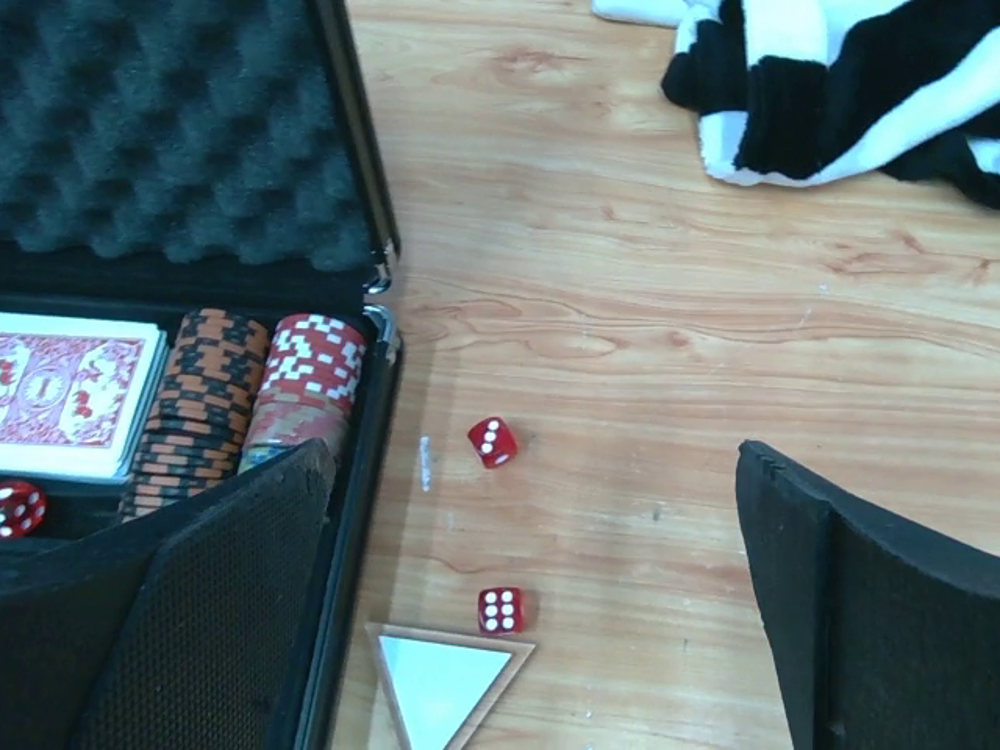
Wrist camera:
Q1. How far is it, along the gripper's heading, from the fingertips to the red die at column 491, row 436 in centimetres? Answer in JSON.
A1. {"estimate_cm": 8.9}

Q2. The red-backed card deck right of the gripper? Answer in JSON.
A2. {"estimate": false}

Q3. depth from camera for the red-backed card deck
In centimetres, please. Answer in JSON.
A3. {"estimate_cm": 29.2}

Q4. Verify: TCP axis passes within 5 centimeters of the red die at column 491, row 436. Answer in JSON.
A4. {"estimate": false}

